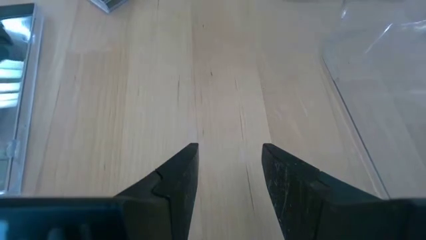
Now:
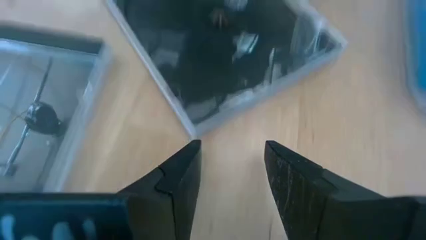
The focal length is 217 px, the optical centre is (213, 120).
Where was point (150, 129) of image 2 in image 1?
[89, 54]
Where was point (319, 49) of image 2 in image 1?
out of view
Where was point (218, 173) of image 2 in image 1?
[141, 65]
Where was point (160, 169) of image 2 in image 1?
on the gripper
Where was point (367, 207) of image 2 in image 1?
on the gripper
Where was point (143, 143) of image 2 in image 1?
[86, 62]
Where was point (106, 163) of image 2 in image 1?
[65, 79]
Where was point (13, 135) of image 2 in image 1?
out of view
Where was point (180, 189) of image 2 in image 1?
on the gripper
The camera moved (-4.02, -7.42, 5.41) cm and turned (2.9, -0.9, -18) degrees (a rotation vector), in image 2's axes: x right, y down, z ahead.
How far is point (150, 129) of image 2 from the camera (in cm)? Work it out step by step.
Same point in image 1: (89, 54)
Lens distortion: small
Corrected for the turn = (89, 54) rotated by (-2.9, 0.9, 18) degrees = (120, 33)
Parallax in y = 33 - 129 = -96 px
Pixels from centre = 33 - 120 = -87 px
Depth = (focal length * move down - pixels from centre * move ahead) / parallax = (217 * (-7.42) - (-87) * 5.41) / (-96) = (-1610.14 - (-470.67)) / (-96) = -1139.47 / (-96) = 11.9 cm
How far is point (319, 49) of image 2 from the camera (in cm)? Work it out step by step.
Same point in image 1: out of view, so can't triangulate
Estimated depth ≈ 14.8 cm
